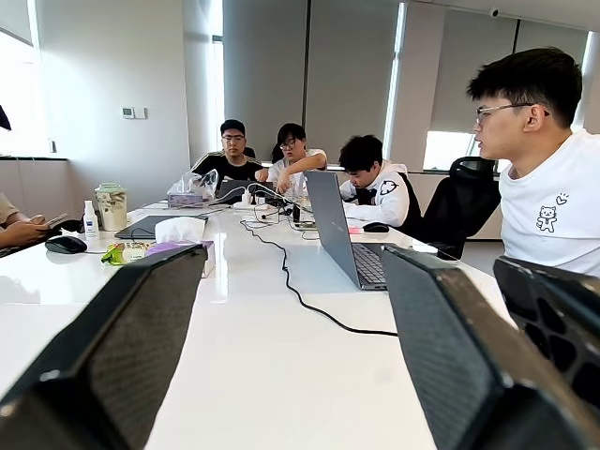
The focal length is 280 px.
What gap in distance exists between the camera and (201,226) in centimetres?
63.6

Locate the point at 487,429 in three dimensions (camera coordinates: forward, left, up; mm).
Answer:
(58, -38, -39)

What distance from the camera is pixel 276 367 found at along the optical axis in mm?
349

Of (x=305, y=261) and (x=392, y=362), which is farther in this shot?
(x=305, y=261)

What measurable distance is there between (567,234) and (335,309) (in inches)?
25.62

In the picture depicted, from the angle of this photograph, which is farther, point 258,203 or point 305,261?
point 258,203

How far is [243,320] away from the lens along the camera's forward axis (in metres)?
0.450

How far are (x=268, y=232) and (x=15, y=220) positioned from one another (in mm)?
1042

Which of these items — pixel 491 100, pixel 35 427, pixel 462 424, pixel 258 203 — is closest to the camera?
pixel 35 427

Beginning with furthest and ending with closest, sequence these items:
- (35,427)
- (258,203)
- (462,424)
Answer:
(258,203) → (462,424) → (35,427)

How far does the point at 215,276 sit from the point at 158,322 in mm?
578

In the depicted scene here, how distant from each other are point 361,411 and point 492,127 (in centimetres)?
78.7

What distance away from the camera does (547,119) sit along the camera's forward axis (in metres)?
0.682

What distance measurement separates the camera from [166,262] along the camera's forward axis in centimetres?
7.5

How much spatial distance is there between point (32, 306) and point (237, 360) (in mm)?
383

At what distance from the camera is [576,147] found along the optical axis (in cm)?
67.3

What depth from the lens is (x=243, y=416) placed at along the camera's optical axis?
0.279 m

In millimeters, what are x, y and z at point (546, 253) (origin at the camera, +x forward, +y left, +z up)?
(754, -650, -35)

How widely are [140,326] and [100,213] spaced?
1014 mm

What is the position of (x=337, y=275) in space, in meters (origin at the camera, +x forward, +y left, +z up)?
(0.649, -0.081, -0.080)

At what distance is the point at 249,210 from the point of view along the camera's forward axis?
4.818 ft

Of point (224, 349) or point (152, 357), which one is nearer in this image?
point (152, 357)

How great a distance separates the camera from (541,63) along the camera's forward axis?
657 millimetres
